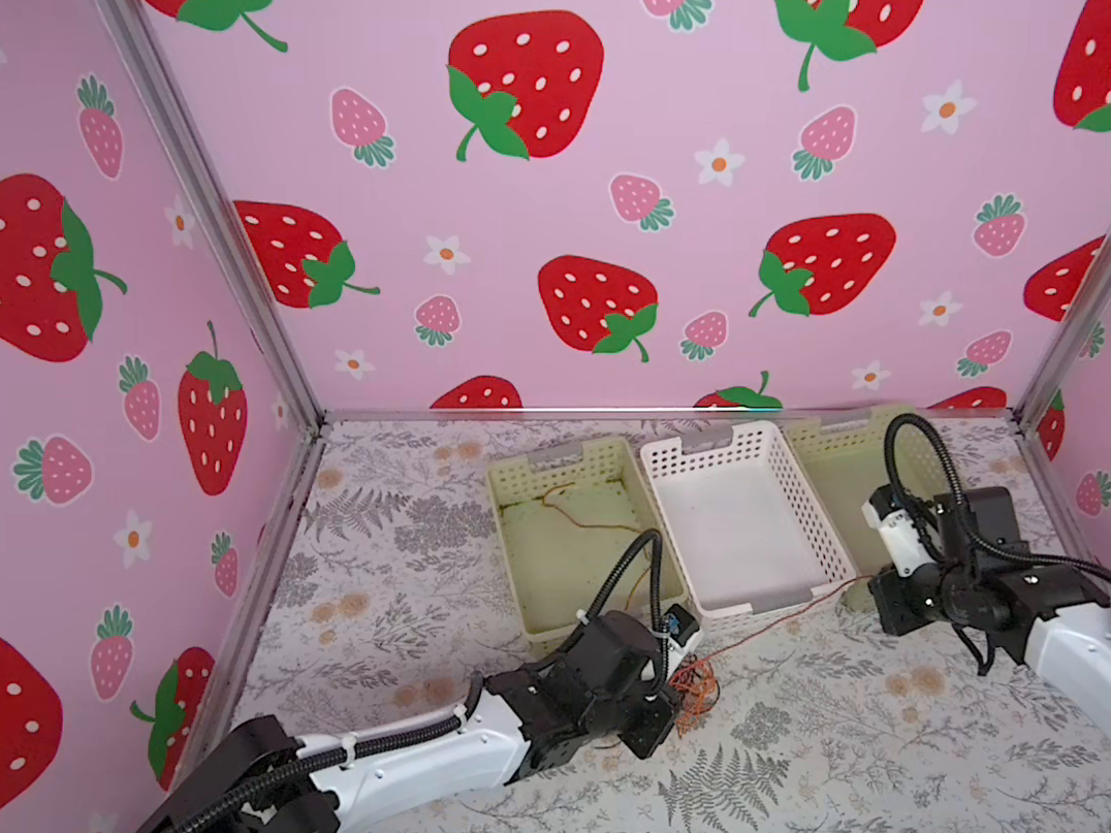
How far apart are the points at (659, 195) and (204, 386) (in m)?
0.64
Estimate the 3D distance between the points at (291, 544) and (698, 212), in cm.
73.6
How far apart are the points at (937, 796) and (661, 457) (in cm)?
55.5
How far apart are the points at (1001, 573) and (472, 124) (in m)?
0.77
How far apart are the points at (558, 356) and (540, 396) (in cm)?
9.9
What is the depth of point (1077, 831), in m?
0.83
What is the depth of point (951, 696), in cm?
93.4
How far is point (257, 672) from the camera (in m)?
0.95
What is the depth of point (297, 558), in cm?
106.3
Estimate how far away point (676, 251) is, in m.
1.05
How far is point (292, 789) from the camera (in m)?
0.46
